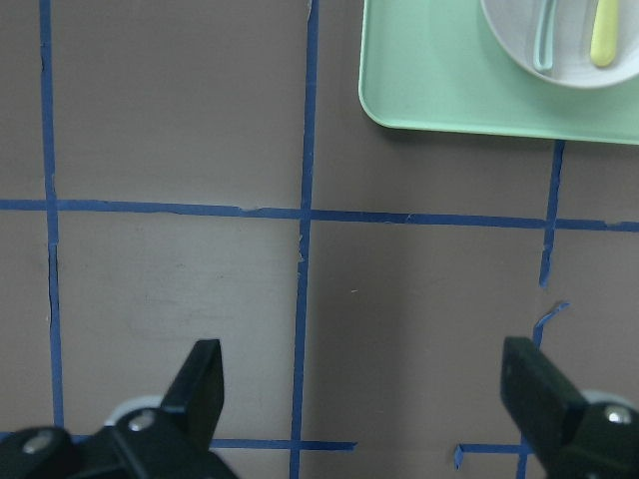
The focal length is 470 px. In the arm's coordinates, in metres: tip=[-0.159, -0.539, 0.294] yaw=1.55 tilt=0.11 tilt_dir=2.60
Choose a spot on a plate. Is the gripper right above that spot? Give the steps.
Plate: pixel (513, 20)
Going straight down, the gripper lands at: (330, 243)
Gap right in the picture ≈ 0.170 m
Gap up in the picture ≈ 0.204 m
Picture right, in the arm's axes = (cos(yaw), sin(yaw)) = (cos(1.55), sin(1.55)) = (0.021, 1.000)
Picture up, in the arm's axes = (-sin(yaw), cos(yaw)) = (-1.000, 0.021)
Move = gap right × picture right + gap up × picture up = 0.170 × (0.021, 1.000) + 0.204 × (-1.000, 0.021) = (-0.200, 0.174) m
Target = tip + move = (-0.159, -0.539) + (-0.200, 0.174) = (-0.359, -0.365) m
Length of the move = √((-0.200)² + 0.174²) = 0.265 m
Lined up (within 0.02 m)? 0.265 ≥ 0.02, so no
